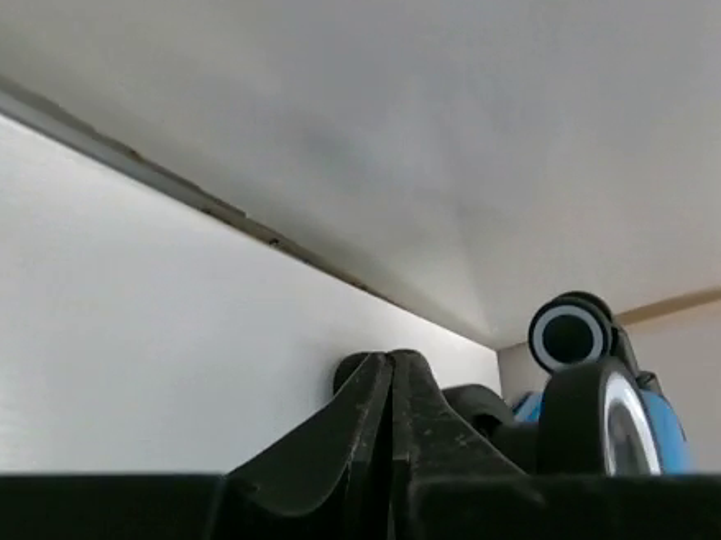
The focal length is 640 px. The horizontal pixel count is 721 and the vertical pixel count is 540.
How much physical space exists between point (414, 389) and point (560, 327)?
1.000ft

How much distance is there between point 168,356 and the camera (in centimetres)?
31.3

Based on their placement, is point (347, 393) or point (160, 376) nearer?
point (347, 393)

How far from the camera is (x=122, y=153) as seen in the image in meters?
0.33

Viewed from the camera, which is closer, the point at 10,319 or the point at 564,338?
the point at 10,319

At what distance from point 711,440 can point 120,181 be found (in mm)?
685

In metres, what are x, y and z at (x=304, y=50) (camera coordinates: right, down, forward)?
(-0.023, -0.091, 0.272)

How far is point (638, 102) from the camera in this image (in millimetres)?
323

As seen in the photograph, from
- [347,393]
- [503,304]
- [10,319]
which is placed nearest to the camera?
[347,393]

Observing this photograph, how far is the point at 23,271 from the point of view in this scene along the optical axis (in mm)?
258

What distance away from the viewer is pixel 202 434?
31.9 cm

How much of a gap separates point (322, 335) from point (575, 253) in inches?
9.20

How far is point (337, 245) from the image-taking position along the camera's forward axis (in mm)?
468

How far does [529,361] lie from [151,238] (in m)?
0.61

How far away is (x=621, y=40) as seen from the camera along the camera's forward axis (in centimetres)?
27.4

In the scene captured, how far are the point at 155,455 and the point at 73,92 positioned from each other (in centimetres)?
16.2

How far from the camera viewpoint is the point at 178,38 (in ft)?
0.85

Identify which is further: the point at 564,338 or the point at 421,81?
the point at 564,338

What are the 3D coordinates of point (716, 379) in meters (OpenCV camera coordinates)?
(0.416, 0.128, 0.710)

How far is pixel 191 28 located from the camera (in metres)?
0.26

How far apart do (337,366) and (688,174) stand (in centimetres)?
27.0

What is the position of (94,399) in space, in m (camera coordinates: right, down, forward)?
(-0.109, 0.054, 0.272)

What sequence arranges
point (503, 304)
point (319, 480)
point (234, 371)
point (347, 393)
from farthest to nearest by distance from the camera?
point (503, 304) → point (234, 371) → point (347, 393) → point (319, 480)
